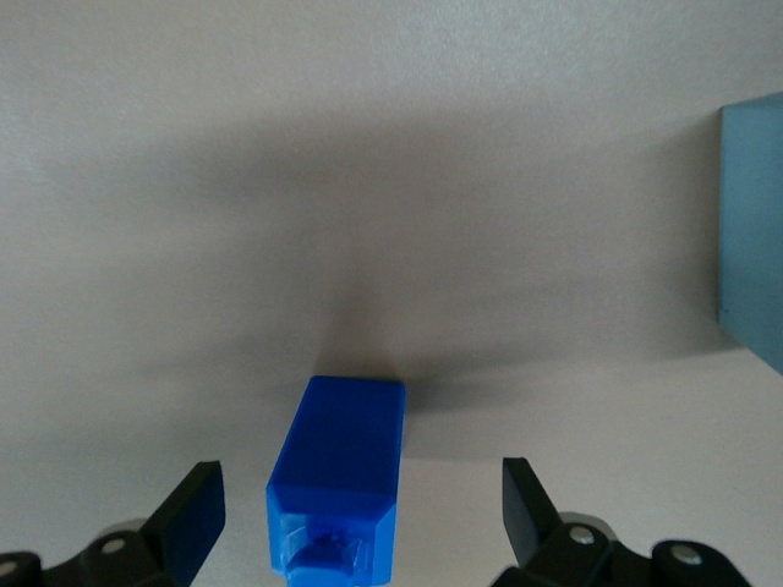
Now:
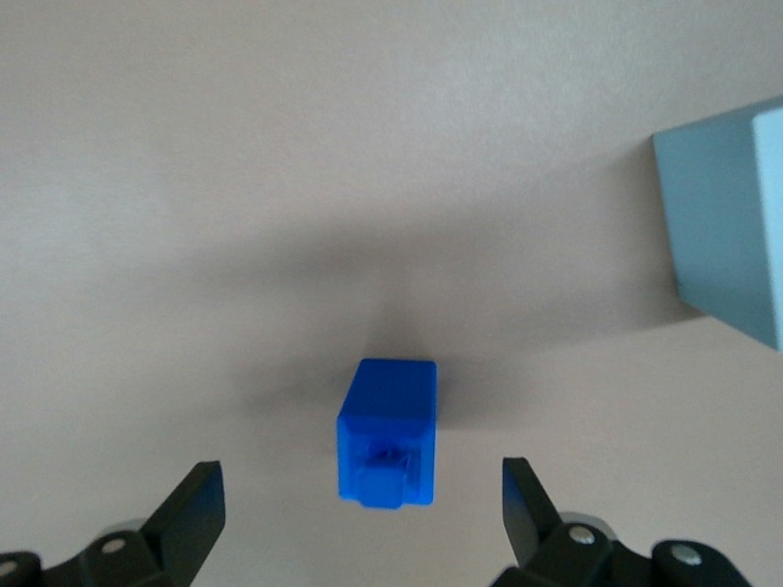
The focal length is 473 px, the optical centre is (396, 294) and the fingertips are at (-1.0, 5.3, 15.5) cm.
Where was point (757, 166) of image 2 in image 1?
out of view
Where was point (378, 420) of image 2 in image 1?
[321, 493]
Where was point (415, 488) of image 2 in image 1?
[367, 572]
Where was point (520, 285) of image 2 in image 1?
[519, 295]
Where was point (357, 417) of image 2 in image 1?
[294, 489]
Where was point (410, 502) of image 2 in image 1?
[361, 586]
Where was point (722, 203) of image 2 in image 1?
out of view
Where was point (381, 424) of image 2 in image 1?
[325, 500]
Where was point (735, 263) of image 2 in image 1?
out of view
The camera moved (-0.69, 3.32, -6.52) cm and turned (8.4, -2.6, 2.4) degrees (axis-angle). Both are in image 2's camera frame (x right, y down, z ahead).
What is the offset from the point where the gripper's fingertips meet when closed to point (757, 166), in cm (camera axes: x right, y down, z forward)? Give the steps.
In image 1: out of view, so can't triangulate
Estimated depth ≈ 16.4 cm
Right of the camera ≈ 12.7 cm
Down from the camera ≈ -4.5 cm
From the fingertips = (right, down, depth) - fingertips = (12.7, -4.5, 16.4) - (-1.0, 5.3, 15.5) = (13.7, -9.8, 0.9) cm
Would closing now pinch that exact spot? no
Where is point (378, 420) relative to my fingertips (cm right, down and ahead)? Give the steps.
In image 1: (321, 493)
Lens distortion: small
With the camera's turn undone = (321, 493) rotated by (-8.4, 2.6, -2.4) degrees = (348, 582)
Shift in y = 582 - 420 = 162 px
Pixels from centre = 582 - 294 = 288 px
Depth = (focal length × move down - pixels from centre × move ahead) / shift = (473 × 3.32 - 288 × (-6.52)) / 162 = (1570.36 - (-1877.76)) / 162 = 3448.12 / 162 = 21.3 cm
Right of the camera = (x - centre x) × depth / focal length = (378 - 396) × 21.3 / 473 = -0.8 cm
Down from the camera = (y - centre y) × depth / focal length = (420 - 294) × 21.3 / 473 = 5.7 cm
From the fingertips = (right, down, depth) - fingertips = (-0.8, 5.7, 21.3) - (-1.0, 5.3, 15.5) = (0.2, 0.4, 5.8) cm
Would closing now pinch that exact spot? no
